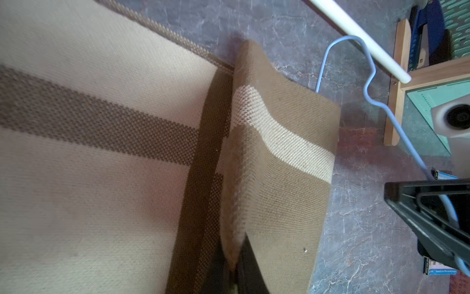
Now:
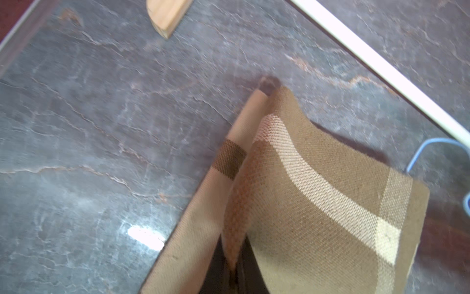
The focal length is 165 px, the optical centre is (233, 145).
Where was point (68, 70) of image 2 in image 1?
out of view
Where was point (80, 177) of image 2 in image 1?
out of view
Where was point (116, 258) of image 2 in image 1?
out of view
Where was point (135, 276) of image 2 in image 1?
out of view
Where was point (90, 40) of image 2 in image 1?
out of view
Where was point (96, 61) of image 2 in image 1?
out of view
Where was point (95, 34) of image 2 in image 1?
out of view
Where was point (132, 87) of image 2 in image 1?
out of view
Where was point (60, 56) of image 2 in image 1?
out of view
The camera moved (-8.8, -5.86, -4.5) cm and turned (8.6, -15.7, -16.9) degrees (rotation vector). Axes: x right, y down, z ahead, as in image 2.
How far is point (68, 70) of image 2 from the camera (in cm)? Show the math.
In image 1: out of view, so can't triangulate
Depth ≈ 15.4 cm
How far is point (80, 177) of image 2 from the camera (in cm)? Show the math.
In image 1: out of view, so can't triangulate
Depth ≈ 15.2 cm
